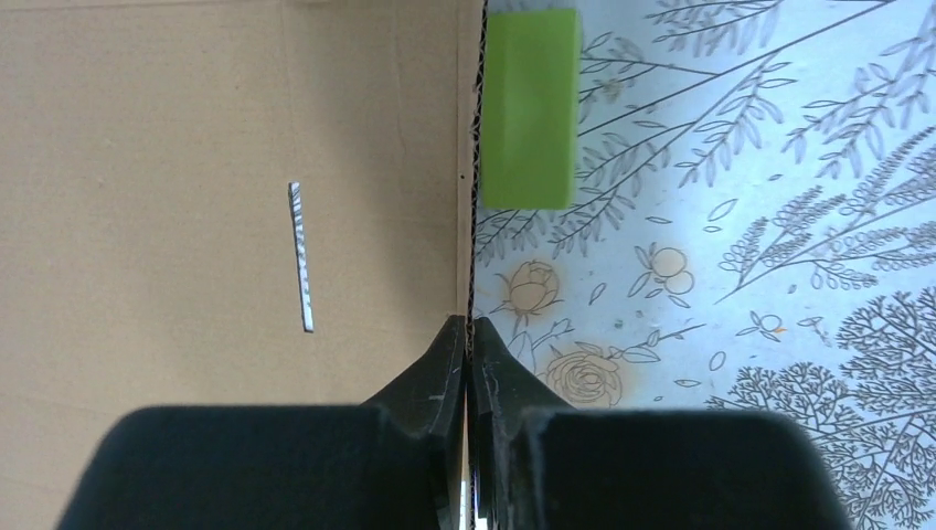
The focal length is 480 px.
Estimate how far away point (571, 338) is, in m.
0.167
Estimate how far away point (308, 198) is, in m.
0.175
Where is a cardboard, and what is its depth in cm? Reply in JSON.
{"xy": [183, 104], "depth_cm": 17.6}
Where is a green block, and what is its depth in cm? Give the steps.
Location: (534, 39)
Edge pixels: (482, 106), (577, 110)
Span in the image = √((577 - 482)² + (110 - 106)²) = 95 px
Real span ≈ 2.5 cm
Depth = focal length · real span / span in the image = 480 · 2.5 / 95 = 12.6 cm
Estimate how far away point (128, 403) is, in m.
0.231
